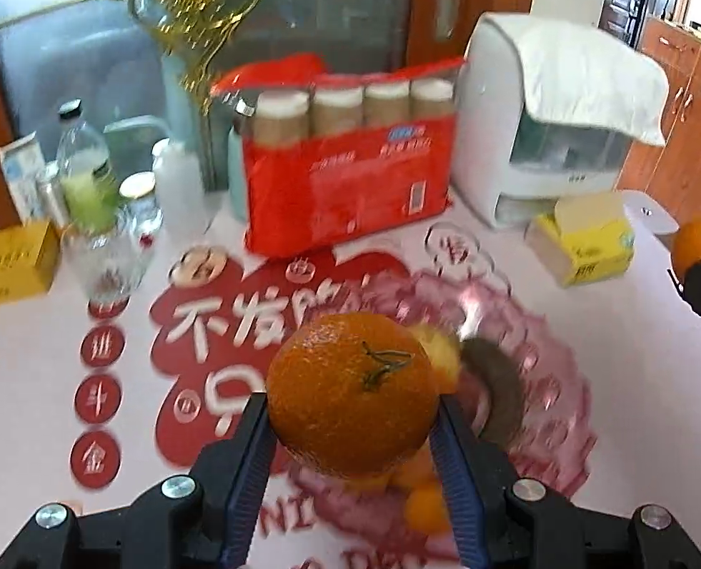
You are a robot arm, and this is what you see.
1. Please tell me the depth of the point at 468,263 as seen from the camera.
0.557 m.
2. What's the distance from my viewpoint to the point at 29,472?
0.311 m.
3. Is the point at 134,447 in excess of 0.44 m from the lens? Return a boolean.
False
